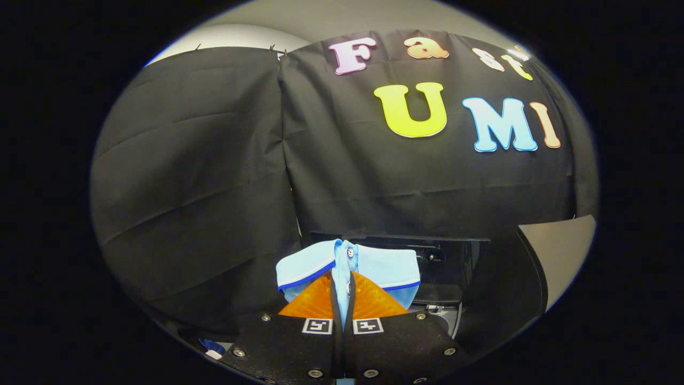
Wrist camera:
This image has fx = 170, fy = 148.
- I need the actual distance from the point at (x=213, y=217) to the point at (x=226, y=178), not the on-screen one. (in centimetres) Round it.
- about 18 cm
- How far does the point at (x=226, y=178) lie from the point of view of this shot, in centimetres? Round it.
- about 55 cm
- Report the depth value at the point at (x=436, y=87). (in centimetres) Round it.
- about 57 cm
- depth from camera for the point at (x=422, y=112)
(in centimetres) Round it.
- about 64 cm
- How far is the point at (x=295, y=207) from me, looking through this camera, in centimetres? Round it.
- about 84 cm
